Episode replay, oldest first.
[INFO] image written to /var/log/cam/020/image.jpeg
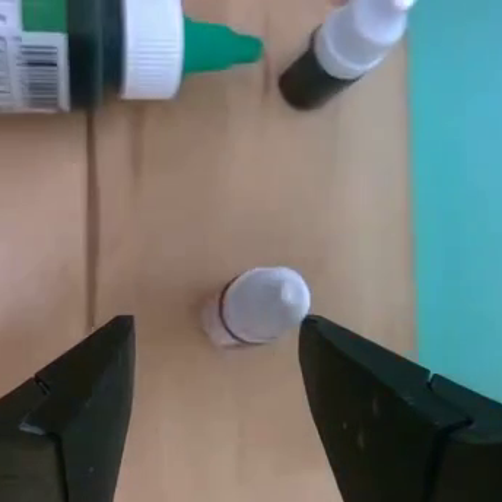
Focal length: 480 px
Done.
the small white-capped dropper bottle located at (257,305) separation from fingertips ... 1.3 cm
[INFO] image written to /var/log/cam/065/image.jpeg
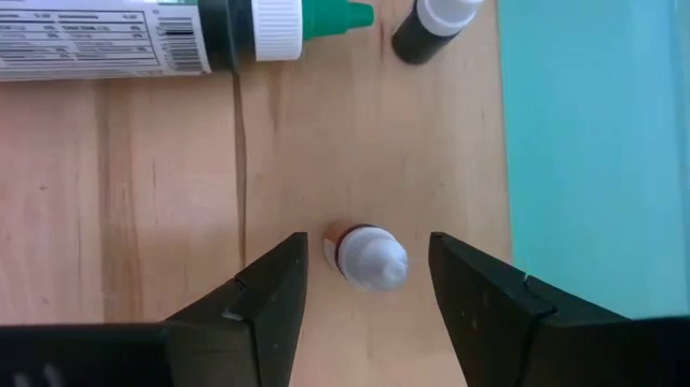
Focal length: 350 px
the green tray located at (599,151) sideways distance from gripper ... 10.3 cm to the right
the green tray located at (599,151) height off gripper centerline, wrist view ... 1.9 cm up
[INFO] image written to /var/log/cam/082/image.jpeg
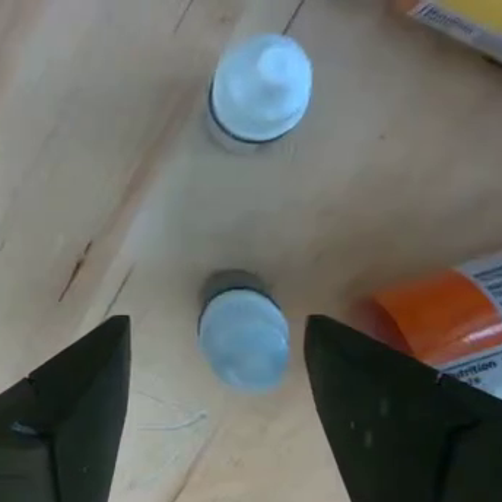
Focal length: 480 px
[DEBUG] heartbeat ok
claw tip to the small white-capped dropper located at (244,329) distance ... 2.5 cm
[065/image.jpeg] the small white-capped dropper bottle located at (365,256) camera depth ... 10.3 cm
